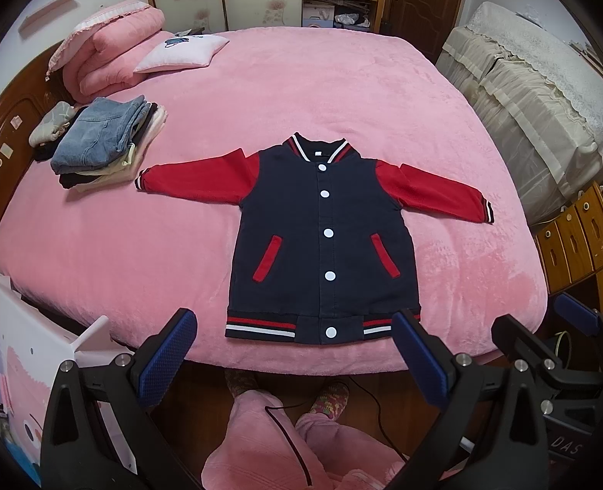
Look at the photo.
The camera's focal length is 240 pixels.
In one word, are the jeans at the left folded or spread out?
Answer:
folded
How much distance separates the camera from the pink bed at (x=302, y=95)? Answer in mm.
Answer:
The camera sees the pink bed at (x=302, y=95) at a depth of 711 millimetres.
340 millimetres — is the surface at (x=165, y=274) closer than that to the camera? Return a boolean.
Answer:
False
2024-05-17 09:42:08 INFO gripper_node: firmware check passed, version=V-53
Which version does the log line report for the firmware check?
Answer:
V-53
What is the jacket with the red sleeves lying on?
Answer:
a bed with a pink cover
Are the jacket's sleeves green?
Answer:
no, they are red
